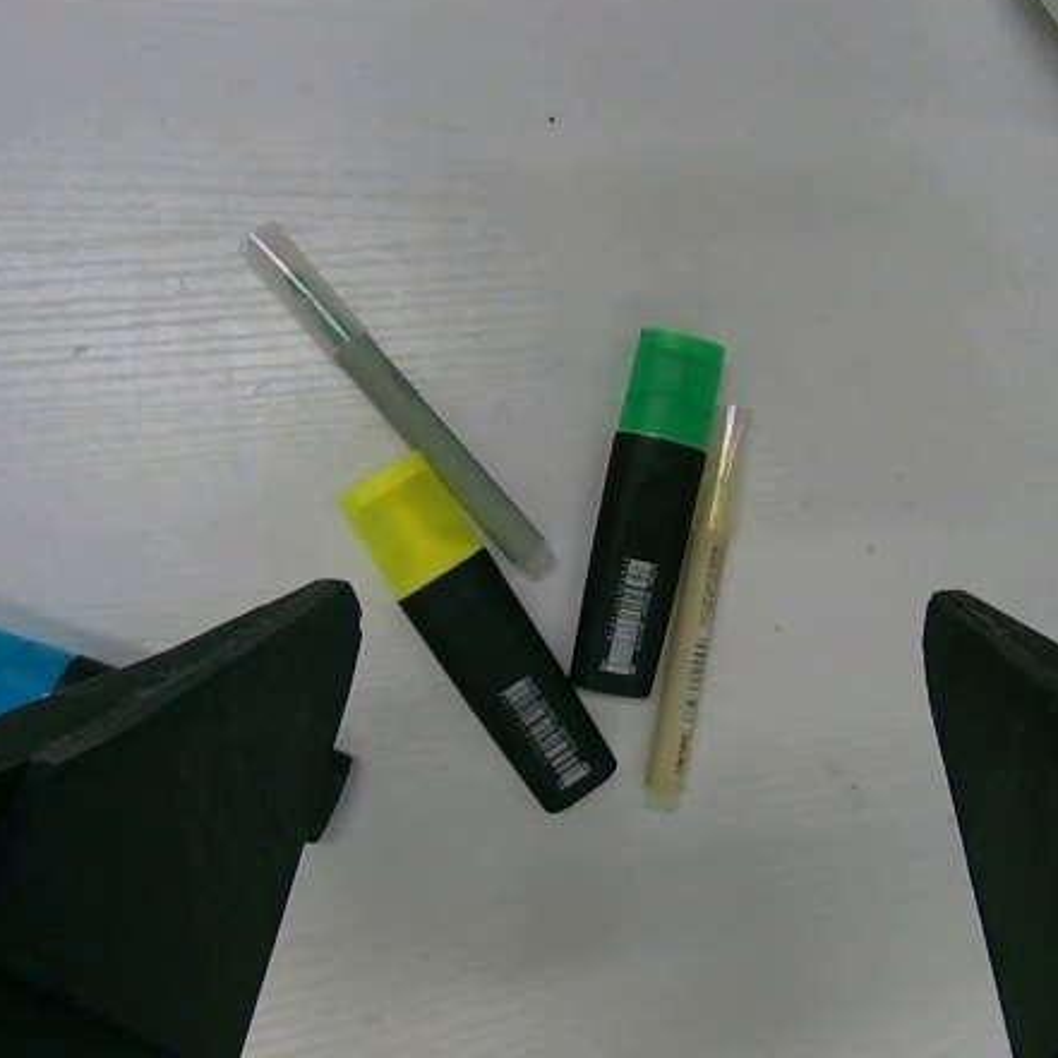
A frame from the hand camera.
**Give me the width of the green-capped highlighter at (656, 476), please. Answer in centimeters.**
3

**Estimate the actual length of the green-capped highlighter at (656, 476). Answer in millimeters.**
103

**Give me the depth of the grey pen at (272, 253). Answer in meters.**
0.26

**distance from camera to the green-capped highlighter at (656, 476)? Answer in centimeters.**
26

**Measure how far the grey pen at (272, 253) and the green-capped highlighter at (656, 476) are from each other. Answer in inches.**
5

